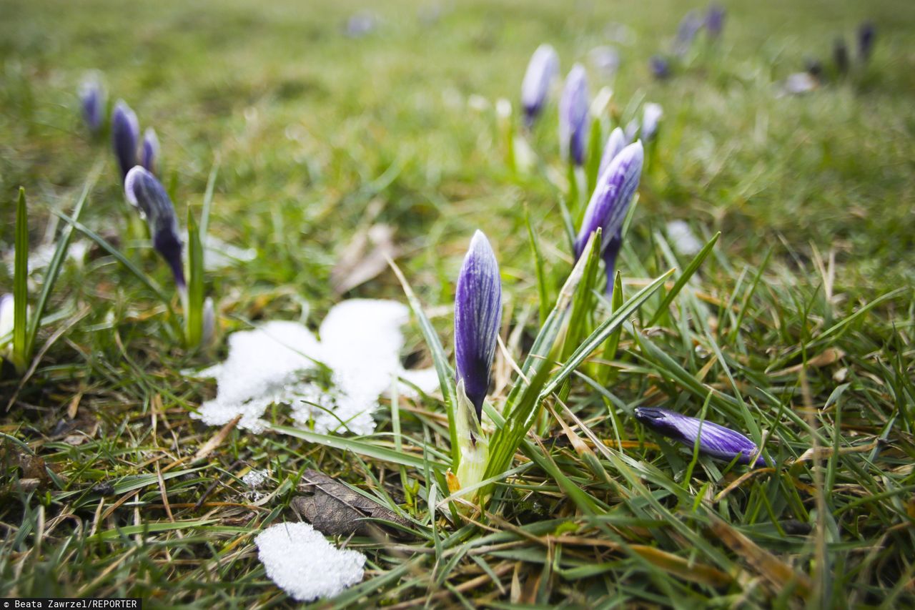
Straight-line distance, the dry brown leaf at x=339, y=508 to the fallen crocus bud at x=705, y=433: 96 millimeters.
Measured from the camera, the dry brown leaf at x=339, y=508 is 158 millimeters away.
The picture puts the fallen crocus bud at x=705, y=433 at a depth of 154 millimeters.
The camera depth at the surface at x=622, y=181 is 167 millimeters.
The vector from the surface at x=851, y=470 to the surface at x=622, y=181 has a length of 93 millimeters.
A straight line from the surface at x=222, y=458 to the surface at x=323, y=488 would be 34 millimeters long.
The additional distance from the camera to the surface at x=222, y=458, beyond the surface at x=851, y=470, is 25 millimeters.
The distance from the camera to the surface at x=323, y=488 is 164 millimeters.
